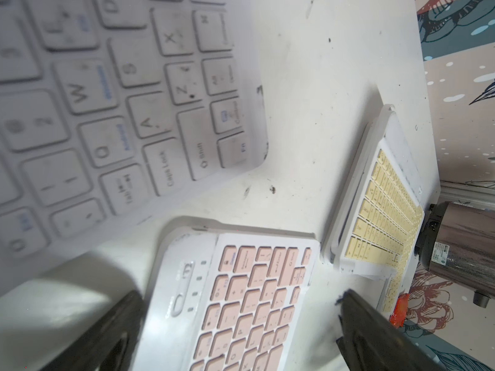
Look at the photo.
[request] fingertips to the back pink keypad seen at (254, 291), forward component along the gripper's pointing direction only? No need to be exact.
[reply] 3 cm
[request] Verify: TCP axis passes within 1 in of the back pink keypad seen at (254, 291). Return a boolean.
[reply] false
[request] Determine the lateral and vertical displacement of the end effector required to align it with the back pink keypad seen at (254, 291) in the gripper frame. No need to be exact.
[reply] right: 1 cm / down: 4 cm
